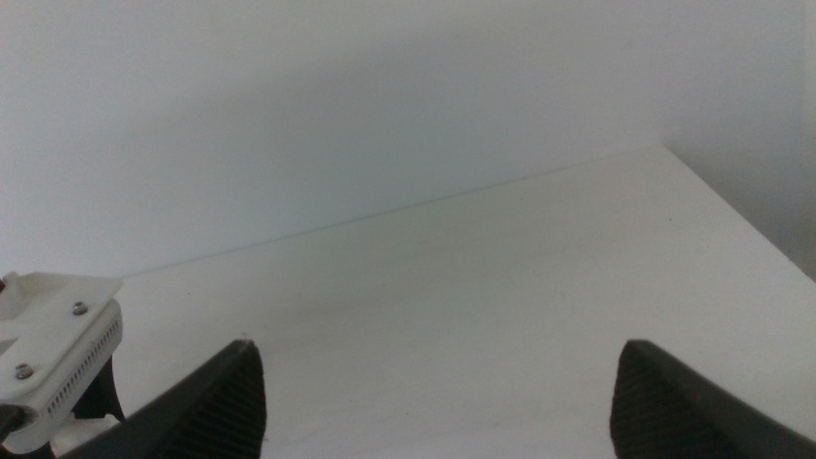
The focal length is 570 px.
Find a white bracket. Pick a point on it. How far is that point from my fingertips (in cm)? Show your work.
Where the fingertips would meet: pixel (435, 387), depth ≈ 11.9 cm
White bracket: pixel (52, 344), depth ≈ 27.7 cm
Forward = object depth - fingertip depth = 27.7 - 11.9 = 15.8 cm
Right of the fingertips ≈ -17.3 cm
Down from the fingertips ≈ 2.2 cm
Total distance = √(forward² + right² + down²) = √(15.8² + (-17.3)² + 2.2²) = 23.5 cm
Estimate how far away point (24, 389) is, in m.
0.257
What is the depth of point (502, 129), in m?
0.634
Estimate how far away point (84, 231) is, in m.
0.693
